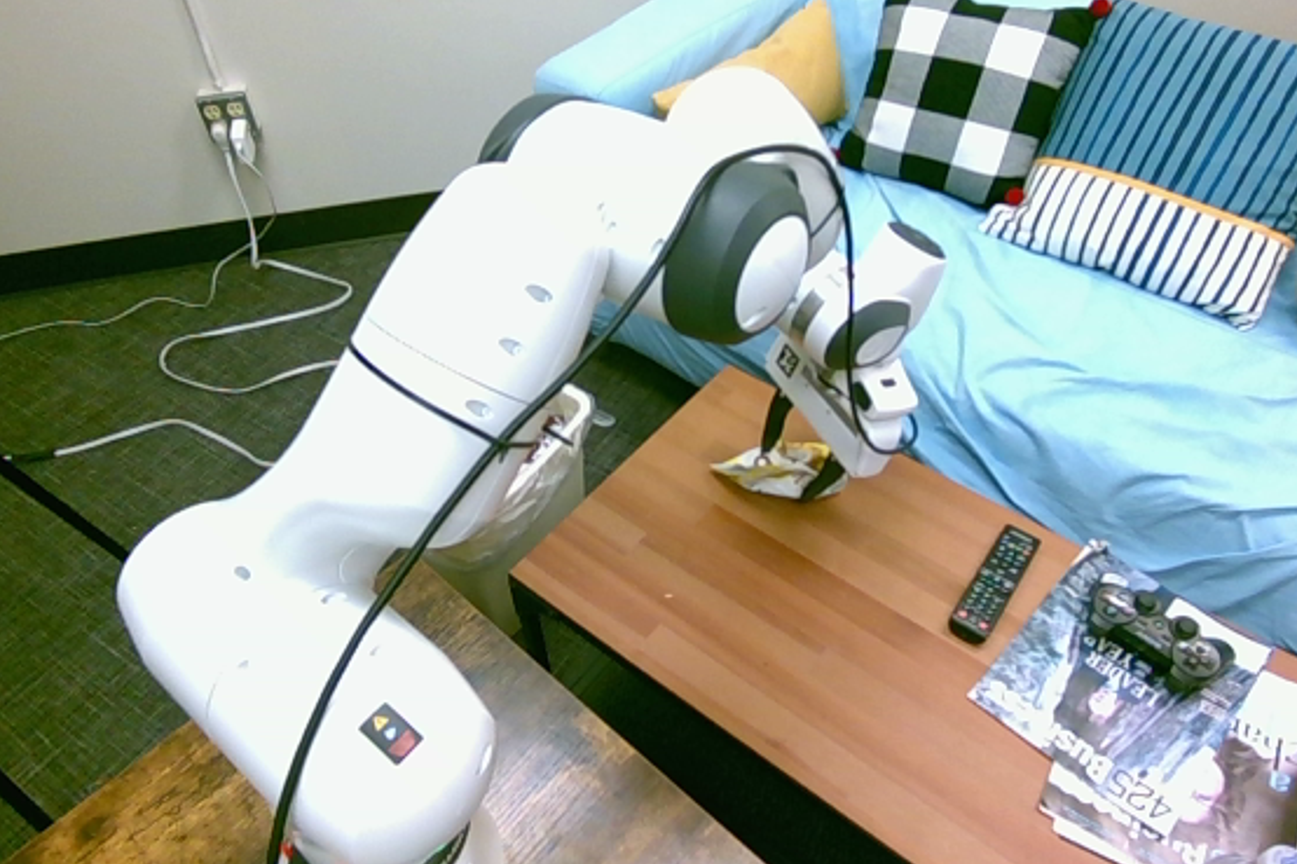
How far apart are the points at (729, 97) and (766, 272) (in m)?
0.151
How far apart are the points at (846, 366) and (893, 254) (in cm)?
11.9
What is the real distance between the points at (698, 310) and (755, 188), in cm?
7.1
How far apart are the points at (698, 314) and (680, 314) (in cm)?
1.3
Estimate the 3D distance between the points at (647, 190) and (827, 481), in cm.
63.4
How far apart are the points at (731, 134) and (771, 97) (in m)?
0.035
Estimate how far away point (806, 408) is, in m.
1.053
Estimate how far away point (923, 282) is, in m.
0.891
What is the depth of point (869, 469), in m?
0.987
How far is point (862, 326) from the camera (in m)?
0.844
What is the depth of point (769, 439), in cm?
113.2
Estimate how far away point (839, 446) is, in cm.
101.3
